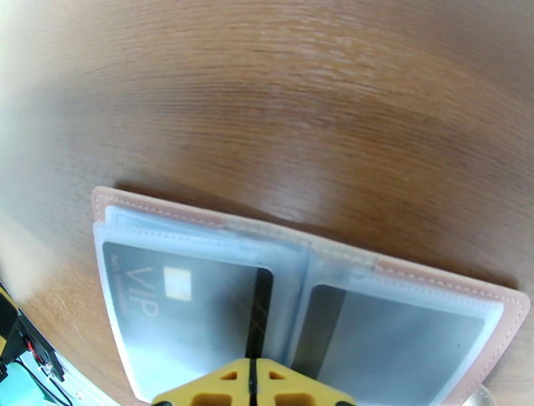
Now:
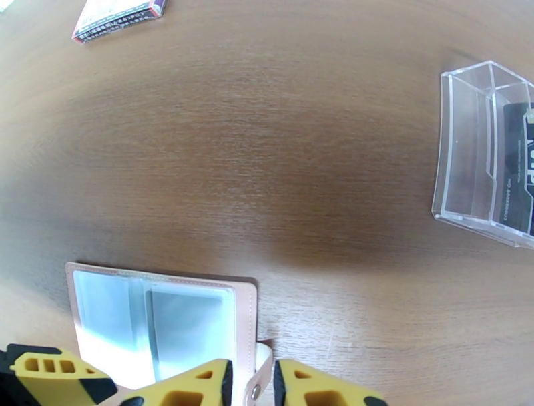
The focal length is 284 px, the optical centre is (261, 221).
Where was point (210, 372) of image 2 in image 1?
on the gripper
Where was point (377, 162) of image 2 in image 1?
out of view
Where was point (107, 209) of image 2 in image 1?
[221, 62]
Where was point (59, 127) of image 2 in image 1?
out of view
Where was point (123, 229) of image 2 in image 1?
[269, 114]
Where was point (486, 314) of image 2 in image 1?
out of view
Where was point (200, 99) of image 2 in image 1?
out of view
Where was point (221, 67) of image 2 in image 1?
out of view
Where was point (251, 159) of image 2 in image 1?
out of view
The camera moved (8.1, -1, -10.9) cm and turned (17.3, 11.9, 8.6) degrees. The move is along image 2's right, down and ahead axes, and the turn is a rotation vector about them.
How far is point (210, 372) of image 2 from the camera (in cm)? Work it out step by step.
Match in image 1: it moves with the camera, so can't triangulate
Depth ~ 7.5 cm
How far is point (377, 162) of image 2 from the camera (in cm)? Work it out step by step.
Match in image 1: out of view, so can't triangulate
Depth ~ 15.6 cm
